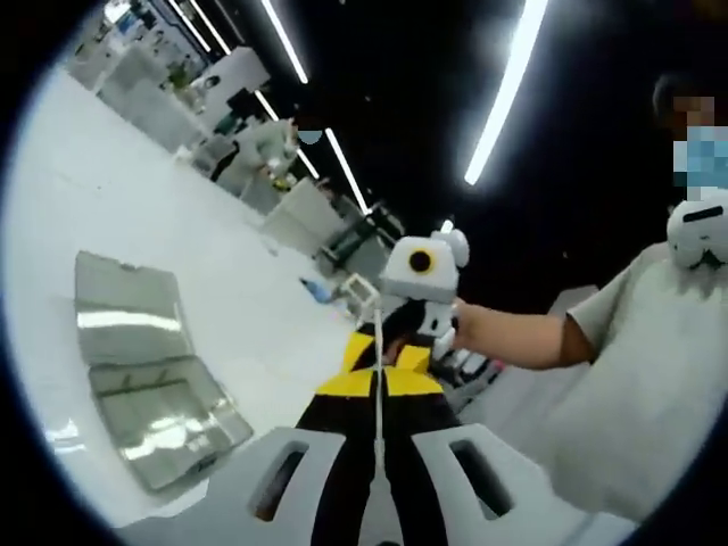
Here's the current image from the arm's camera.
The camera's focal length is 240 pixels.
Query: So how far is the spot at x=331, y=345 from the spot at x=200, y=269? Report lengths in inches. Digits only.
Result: 19.1
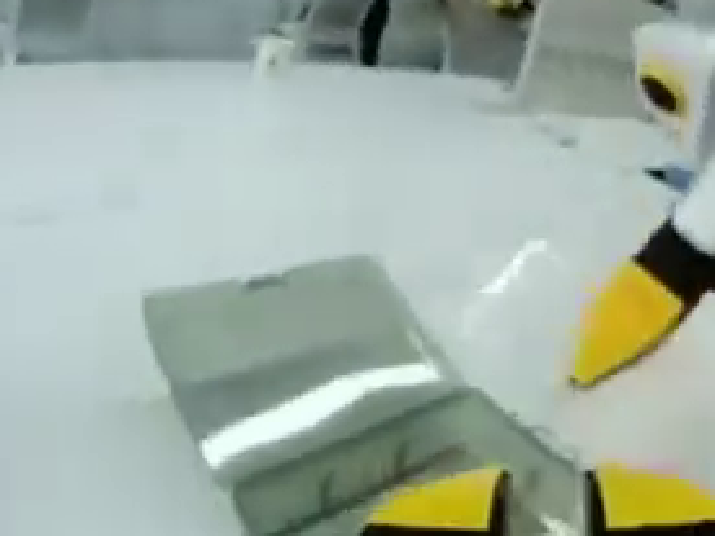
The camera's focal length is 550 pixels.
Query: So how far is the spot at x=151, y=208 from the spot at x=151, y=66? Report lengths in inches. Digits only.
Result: 24.3
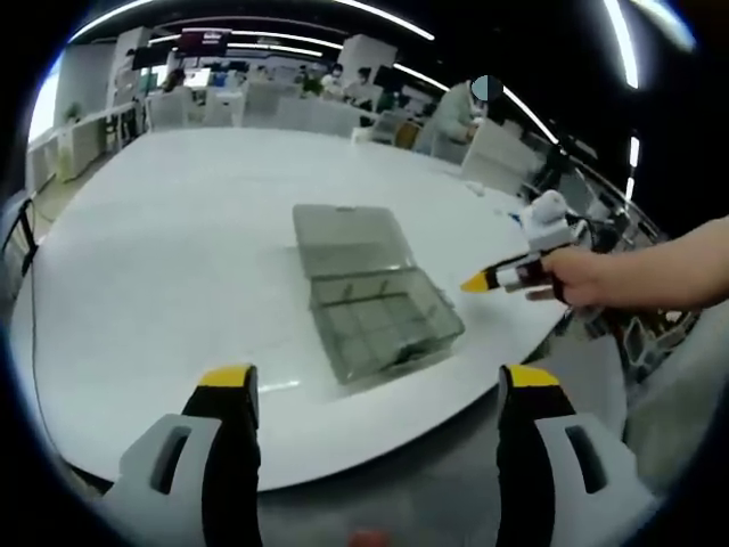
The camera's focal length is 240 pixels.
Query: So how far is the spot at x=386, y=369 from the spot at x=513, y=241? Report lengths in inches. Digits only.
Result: 27.7
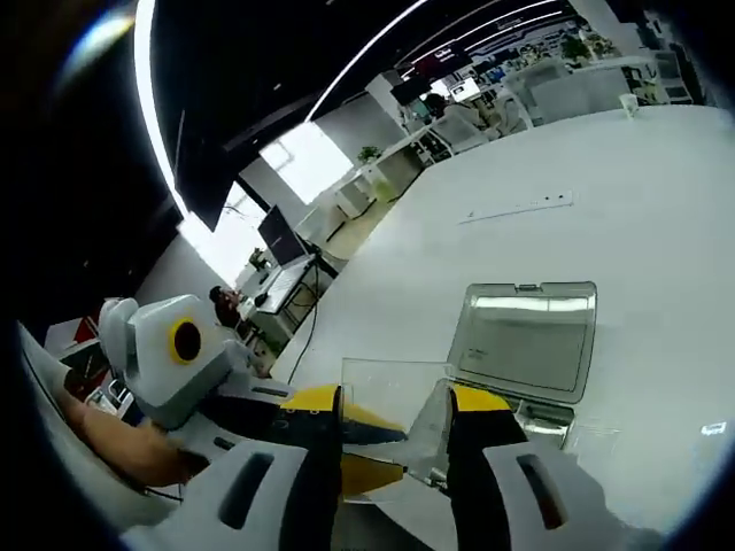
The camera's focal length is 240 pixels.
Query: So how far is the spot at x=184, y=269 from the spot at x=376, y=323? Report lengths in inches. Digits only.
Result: 159.7
